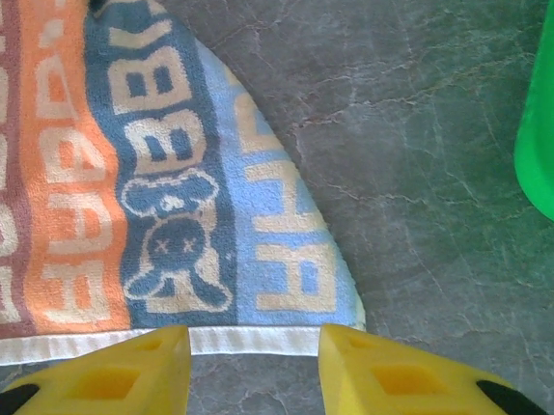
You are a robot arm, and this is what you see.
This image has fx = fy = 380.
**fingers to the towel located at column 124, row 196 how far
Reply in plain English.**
The towel is located 13.9 cm from the end effector's fingertips.

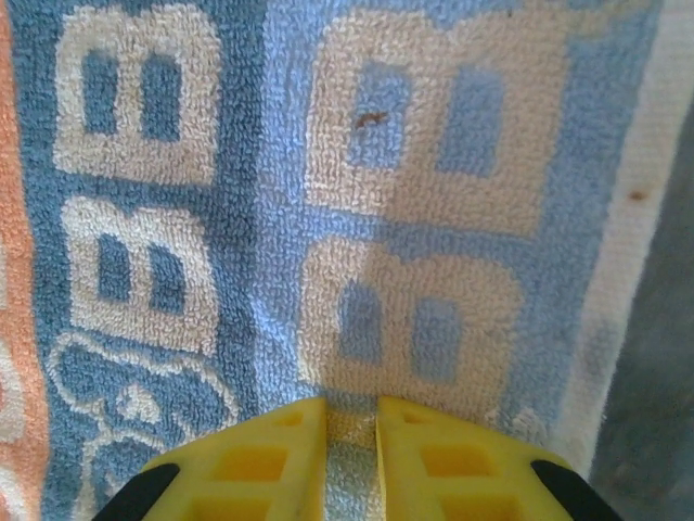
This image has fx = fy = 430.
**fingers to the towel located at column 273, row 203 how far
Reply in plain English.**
The towel is located 4.9 cm from the end effector's fingertips.

